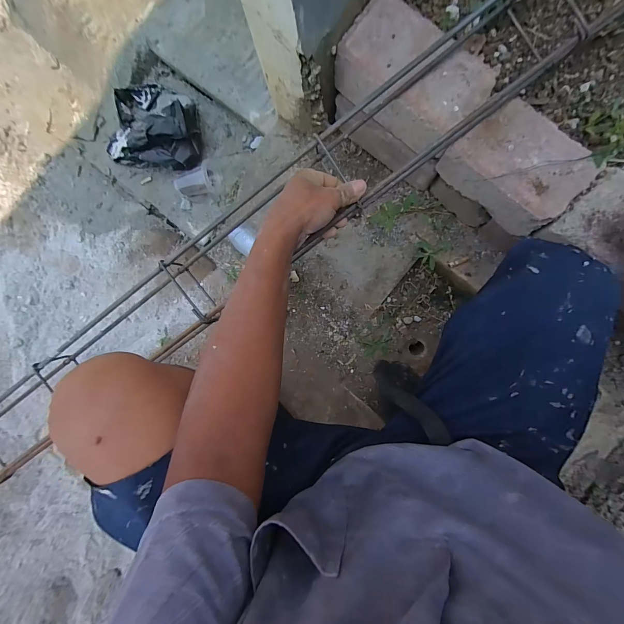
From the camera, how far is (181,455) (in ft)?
0.816

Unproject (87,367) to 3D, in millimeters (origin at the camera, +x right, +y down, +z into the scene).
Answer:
(-208, 51, 284)

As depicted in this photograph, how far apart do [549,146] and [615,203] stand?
0.361ft

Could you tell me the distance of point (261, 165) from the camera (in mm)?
624

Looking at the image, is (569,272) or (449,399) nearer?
(569,272)

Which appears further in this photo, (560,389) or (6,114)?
(6,114)

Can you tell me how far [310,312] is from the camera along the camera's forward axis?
2.239ft

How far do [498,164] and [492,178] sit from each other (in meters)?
0.019

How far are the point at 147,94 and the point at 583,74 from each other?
0.818 metres

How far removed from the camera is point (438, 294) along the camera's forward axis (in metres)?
0.626

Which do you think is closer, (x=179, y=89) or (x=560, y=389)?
(x=560, y=389)

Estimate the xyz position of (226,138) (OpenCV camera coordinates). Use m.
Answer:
(-0.196, -0.400, 0.706)

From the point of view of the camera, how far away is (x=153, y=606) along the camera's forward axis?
0.556 ft

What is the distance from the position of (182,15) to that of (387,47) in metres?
0.513

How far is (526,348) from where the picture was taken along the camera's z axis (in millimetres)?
323

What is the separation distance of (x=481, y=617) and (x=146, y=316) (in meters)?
0.755

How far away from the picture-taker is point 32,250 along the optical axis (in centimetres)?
75.7

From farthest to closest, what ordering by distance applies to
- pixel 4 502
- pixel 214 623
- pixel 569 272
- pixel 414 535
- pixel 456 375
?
pixel 4 502, pixel 456 375, pixel 569 272, pixel 414 535, pixel 214 623

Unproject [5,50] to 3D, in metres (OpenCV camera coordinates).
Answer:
(-0.752, -0.643, 0.753)

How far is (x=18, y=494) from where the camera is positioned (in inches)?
27.89

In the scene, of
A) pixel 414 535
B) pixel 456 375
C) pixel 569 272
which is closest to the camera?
pixel 414 535

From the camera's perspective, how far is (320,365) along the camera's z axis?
67.0 centimetres

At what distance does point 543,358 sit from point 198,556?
0.350 m
